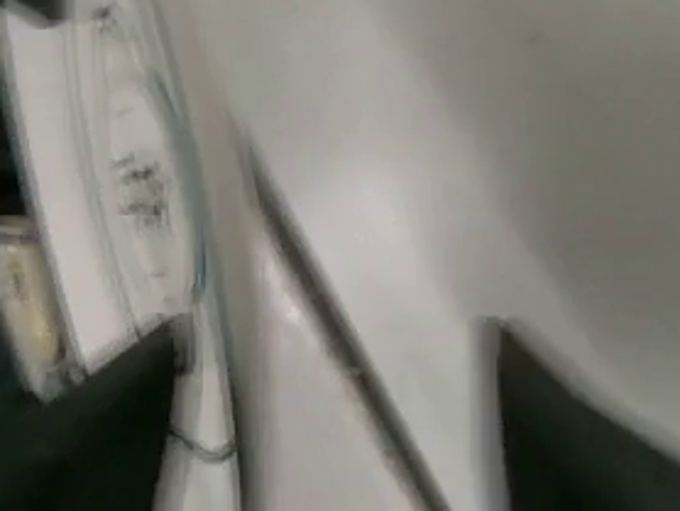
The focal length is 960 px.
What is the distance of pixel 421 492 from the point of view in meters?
0.481

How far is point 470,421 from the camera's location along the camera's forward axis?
433 millimetres

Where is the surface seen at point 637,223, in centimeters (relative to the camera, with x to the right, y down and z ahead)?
(10.4, -1.1, 33.0)

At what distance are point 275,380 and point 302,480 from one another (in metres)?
0.061

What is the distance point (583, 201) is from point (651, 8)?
2.97 inches

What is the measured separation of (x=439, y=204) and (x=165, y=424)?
0.998 ft

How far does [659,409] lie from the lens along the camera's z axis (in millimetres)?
339

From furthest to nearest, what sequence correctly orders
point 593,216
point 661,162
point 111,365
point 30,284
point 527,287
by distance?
1. point 30,284
2. point 527,287
3. point 593,216
4. point 661,162
5. point 111,365

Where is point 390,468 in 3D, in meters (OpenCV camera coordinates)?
(0.026, 0.108, 0.491)

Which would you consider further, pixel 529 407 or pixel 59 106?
pixel 59 106

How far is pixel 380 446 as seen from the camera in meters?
0.495

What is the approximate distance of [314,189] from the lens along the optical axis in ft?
1.670

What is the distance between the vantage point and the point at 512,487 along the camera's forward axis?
116 mm

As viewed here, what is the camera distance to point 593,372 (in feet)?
1.188

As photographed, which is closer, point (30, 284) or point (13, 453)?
point (13, 453)

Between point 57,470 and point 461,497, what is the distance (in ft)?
1.265

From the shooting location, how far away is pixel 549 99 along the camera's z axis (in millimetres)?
353

